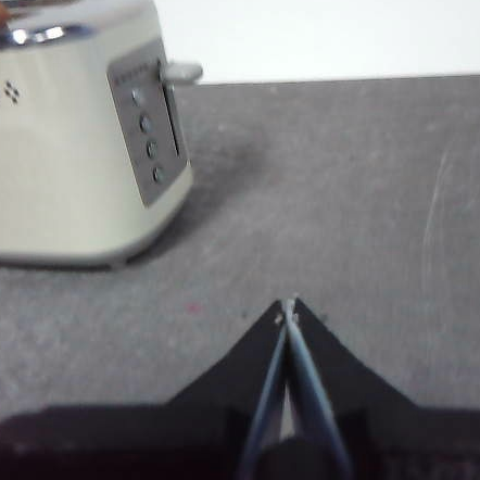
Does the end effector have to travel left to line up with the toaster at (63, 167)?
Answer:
yes
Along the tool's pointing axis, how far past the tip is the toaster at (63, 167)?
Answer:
210 mm
